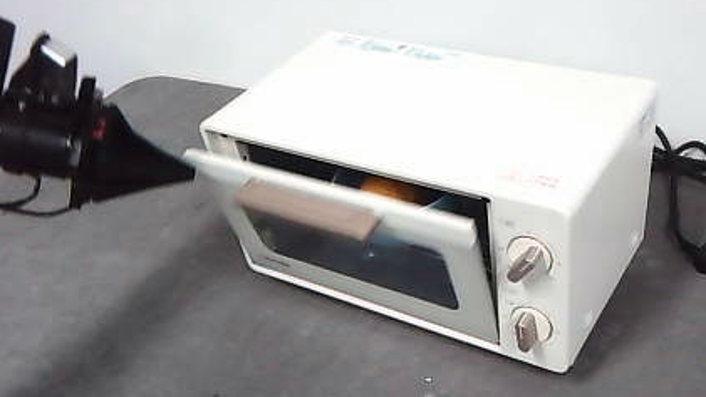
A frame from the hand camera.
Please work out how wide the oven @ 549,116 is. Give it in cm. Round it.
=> 26 cm
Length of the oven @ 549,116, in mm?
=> 413 mm
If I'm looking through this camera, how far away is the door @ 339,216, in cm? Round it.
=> 62 cm
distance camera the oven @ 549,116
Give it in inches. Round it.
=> 25 in
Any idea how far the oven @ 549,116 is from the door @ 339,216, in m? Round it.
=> 0.19 m
